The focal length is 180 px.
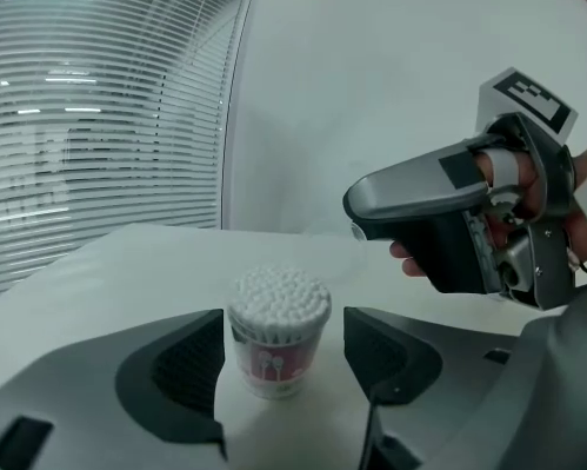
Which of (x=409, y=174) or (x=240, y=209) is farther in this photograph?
(x=240, y=209)

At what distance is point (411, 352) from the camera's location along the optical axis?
0.157 feet

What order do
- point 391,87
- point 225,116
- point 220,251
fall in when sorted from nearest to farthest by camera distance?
point 220,251, point 391,87, point 225,116

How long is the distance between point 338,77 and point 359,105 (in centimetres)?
12.3

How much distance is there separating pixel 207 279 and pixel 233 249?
0.341 ft

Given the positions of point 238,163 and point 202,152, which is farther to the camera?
point 238,163

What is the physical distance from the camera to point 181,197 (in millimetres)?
467

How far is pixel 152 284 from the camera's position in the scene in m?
0.179

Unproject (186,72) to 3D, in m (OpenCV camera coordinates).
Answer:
(-0.307, -0.457, 0.341)

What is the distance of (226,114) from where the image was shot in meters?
0.496

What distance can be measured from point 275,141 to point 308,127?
12.1 cm

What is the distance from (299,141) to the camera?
0.536 metres

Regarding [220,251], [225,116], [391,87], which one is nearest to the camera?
[220,251]

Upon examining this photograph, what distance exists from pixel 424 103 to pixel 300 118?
0.389 meters

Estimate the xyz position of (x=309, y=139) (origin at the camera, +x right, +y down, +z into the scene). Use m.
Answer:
(0.054, -0.310, 0.528)

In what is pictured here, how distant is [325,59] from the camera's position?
430 mm

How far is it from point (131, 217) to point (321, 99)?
25.95 inches

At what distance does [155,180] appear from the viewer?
0.392 meters

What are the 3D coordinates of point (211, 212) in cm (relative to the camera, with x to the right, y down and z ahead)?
(-28.1, -7.4, 56.8)

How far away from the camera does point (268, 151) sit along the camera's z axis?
1.858 feet

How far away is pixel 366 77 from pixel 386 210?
2.007ft

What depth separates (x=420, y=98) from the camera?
0.369 m

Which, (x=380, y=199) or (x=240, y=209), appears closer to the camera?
(x=380, y=199)
